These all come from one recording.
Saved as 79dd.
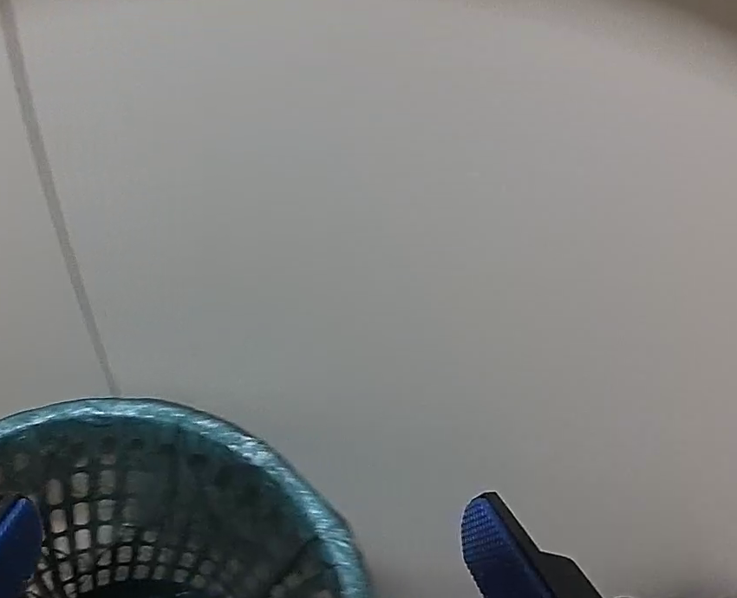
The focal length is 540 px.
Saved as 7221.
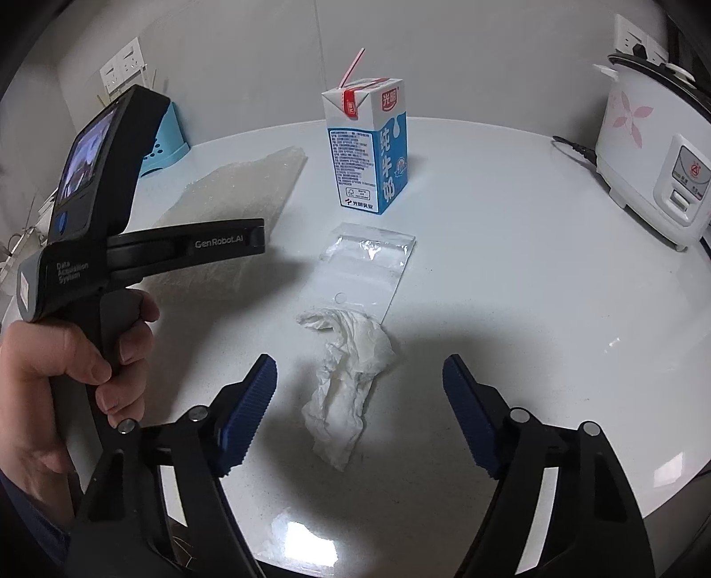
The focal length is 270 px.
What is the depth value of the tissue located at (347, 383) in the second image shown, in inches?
approx. 5.2 inches

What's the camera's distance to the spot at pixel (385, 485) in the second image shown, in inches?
approx. 4.3 inches

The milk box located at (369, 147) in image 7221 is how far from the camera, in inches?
approx. 7.2 inches

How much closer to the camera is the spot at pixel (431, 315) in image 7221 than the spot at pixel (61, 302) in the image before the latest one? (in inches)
3.4 inches

